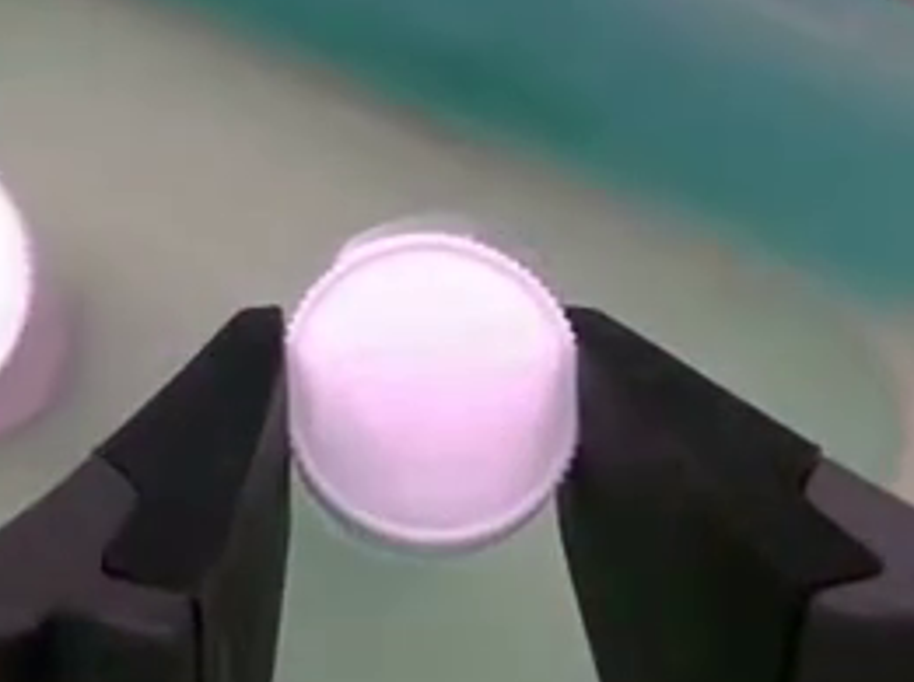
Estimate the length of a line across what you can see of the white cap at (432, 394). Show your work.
Actual size ~ 2.6 cm
Endpoints: (432, 232), (432, 547)
Size in pixels = 547 - 232 = 315 px
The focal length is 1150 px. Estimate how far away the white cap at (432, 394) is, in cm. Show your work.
Distance from the camera = focal length * actual size / size in pixels = 1150 * 2.6 / 315 = 9.5 cm
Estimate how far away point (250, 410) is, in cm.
8.4
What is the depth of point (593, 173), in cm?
17.1
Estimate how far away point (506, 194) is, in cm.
16.9
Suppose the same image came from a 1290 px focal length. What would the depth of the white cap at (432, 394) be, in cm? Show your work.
Distance from the camera = focal length * actual size / size in pixels = 1290 * 2.6 / 315 = 10.6 cm
